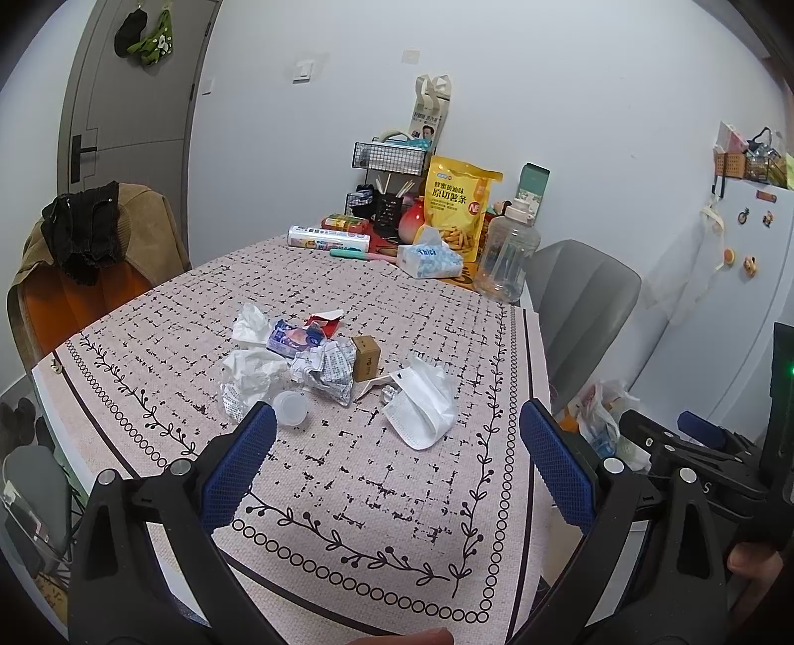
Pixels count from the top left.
**Adding atmospheric haze in post, where far objects fade toward gray, which of the white cap @ 291,408 or the tissue pack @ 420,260 would fade more toward gray?
(A) the white cap
(B) the tissue pack**
B

**Making a two-panel strip of the tissue pack and the white cap @ 291,408 arranged as they are in the photo, which panel goes on the left, the white cap @ 291,408 or the tissue pack?
(A) the tissue pack
(B) the white cap**
B

**If paper is unrolled rightward across the image from beyond both, which of the tissue pack or the white cap @ 291,408 vanishes under it second?
(A) the white cap
(B) the tissue pack**
B

**A robot must reject the incorrect claim about distance to the camera. Which does it reject: the white cap @ 291,408 is nearer or the tissue pack is nearer?
(A) the white cap is nearer
(B) the tissue pack is nearer**
B

**With a dark bar growing down from the image's top, would the white cap @ 291,408 stay uncovered longer than the tissue pack?
(A) no
(B) yes**
B

